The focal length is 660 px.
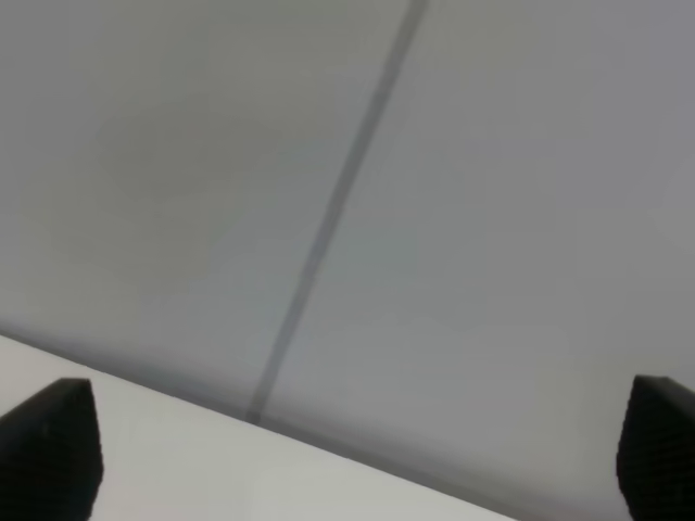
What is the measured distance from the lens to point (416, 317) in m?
0.581

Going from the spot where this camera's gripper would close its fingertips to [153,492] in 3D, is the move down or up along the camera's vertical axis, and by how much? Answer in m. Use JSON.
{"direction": "down", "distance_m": 0.174}

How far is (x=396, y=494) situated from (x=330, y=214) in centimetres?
30.4

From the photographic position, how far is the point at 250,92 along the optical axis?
48.3cm

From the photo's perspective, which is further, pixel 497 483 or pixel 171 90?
pixel 497 483

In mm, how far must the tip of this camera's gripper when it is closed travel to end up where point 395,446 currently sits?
579

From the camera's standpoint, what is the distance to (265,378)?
65.7cm

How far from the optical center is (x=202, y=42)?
466 mm

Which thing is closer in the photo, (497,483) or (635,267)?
(635,267)

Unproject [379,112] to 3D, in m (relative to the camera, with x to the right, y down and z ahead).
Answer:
(0.022, -0.110, 0.490)

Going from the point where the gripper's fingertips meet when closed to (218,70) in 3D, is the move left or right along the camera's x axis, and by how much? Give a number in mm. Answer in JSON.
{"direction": "left", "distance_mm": 96}

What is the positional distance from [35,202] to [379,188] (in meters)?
0.297

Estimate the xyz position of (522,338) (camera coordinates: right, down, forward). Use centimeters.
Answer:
(15.0, 6.7, 57.7)

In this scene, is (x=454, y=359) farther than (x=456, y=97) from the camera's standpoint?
Yes

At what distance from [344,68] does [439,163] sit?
0.337 feet

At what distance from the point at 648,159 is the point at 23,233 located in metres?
0.522

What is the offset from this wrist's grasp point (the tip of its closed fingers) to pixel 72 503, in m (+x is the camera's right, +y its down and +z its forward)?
(-0.047, 0.009, -0.012)

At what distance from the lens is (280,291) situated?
0.590m

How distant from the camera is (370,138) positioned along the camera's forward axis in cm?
50.2

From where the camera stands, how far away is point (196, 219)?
1.829 ft

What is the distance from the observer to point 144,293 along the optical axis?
0.618 metres

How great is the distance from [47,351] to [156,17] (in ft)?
1.236

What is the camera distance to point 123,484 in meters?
0.585

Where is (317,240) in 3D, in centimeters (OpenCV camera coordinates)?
(-2.7, -1.7, 55.2)

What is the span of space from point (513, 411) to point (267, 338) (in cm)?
24.1
